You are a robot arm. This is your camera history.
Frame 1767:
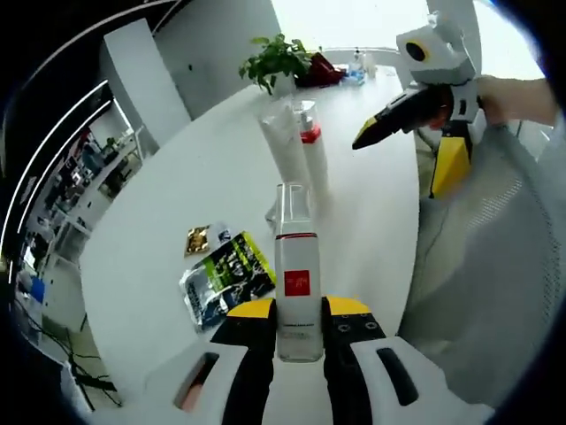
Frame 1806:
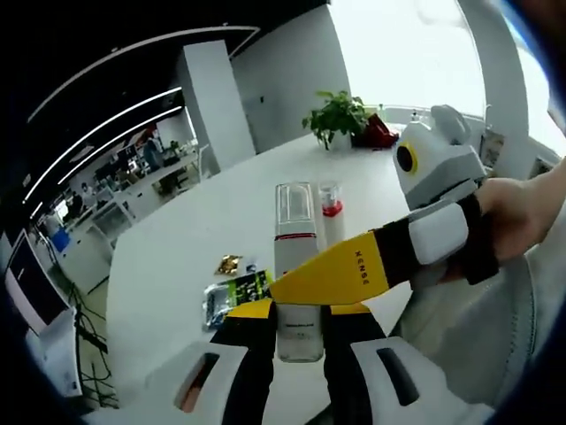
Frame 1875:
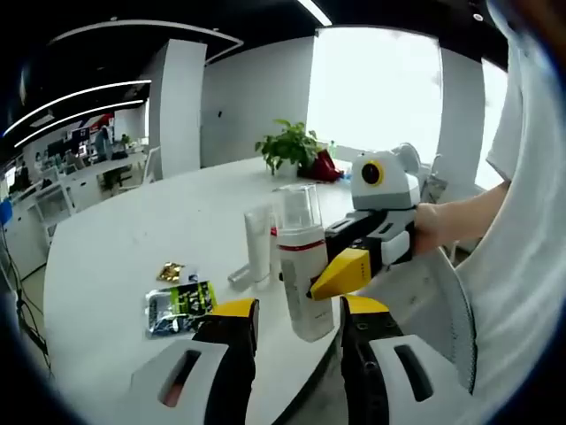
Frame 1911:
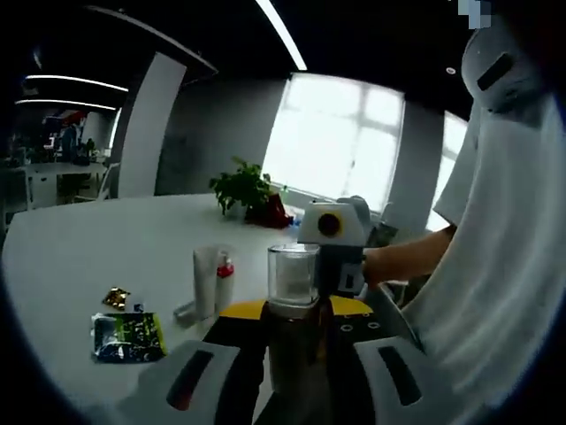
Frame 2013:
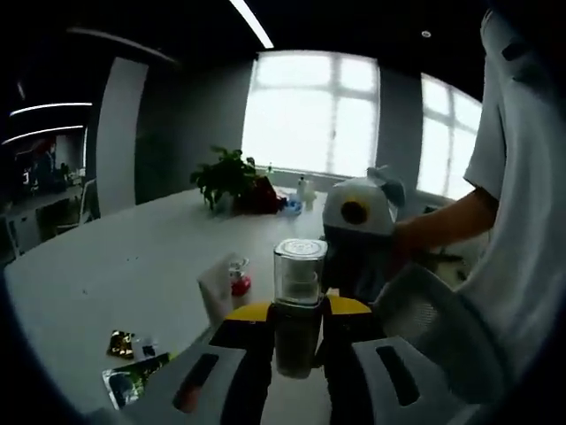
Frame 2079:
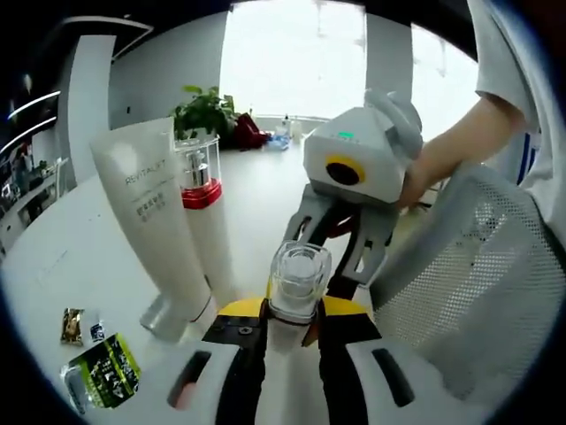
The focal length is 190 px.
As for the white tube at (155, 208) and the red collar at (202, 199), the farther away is the red collar.
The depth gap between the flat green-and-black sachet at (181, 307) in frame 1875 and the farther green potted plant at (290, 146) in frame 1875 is 70.3 cm.
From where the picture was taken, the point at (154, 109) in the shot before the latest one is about 231.5 cm away.
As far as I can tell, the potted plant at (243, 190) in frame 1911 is 103.2 cm from the camera.
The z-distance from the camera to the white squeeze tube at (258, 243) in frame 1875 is 31.4 cm.
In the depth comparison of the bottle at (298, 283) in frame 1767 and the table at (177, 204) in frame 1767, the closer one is the bottle.
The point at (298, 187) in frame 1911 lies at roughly 255.8 cm from the camera.
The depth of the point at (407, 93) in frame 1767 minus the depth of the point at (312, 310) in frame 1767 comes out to 6.4 cm.
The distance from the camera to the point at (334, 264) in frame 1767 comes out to 25.2 cm.
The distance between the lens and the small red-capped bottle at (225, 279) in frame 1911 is 32.5 cm.
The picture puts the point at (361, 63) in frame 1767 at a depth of 93.6 cm.
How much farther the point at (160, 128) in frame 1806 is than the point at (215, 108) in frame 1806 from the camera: 119.1 cm.
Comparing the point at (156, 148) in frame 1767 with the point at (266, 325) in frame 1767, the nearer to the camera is the point at (266, 325) in frame 1767.
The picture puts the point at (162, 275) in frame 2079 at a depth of 9.7 cm.
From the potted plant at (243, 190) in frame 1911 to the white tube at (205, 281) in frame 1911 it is 79.7 cm.
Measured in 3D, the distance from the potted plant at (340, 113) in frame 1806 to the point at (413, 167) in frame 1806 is 88.3 cm.
